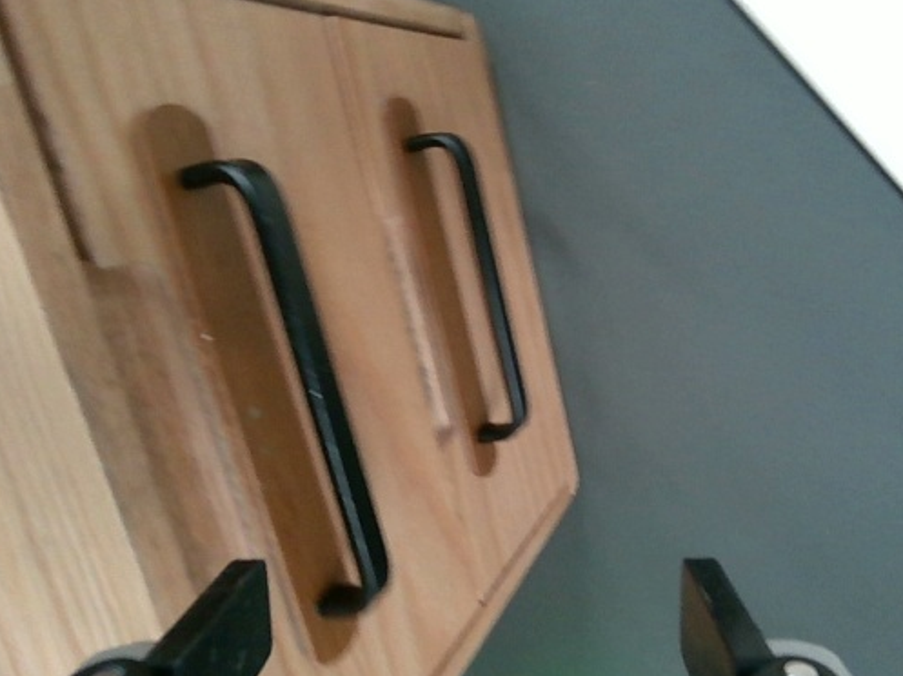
<question>Is the black handle at (344, 598) beyond where the jaws end up after a 0.2 m advance along their pointing direction?</question>
<answer>No</answer>
<question>In the gripper's frame, where vertically is the black handle at (344, 598) compared with the gripper's line of pointing? Answer in metres. Tell me briefly.</question>
<answer>You need 0.060 m down.</answer>
<question>Determine the left-right offset of the black handle at (344, 598) from the fingertips. Answer in metres. Tell me briefly.</question>
<answer>Just about 0.054 m left.</answer>
